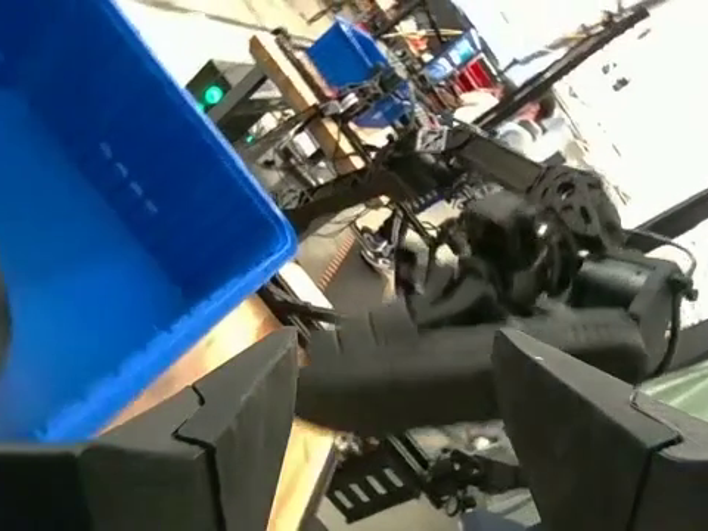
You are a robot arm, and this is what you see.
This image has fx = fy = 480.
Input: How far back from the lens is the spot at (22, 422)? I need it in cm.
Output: That's 45.4 cm.
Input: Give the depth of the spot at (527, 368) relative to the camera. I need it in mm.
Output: Approximately 88 mm.
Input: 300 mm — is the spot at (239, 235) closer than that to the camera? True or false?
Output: False.
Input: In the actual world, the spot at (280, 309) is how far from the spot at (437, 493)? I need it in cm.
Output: 48.6 cm or so.
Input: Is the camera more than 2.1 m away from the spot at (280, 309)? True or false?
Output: False.
